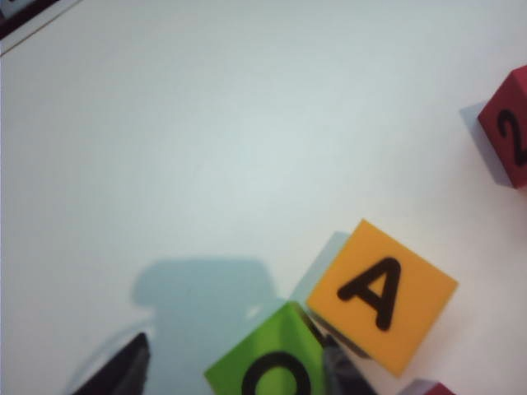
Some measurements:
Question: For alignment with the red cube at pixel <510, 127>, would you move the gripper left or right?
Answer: right

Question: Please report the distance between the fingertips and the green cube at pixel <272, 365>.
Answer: about 0.084 metres

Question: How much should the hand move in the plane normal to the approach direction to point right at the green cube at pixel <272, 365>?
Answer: right by 0.009 metres / down by 0.069 metres

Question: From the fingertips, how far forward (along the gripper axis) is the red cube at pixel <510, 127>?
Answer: about 0.134 metres

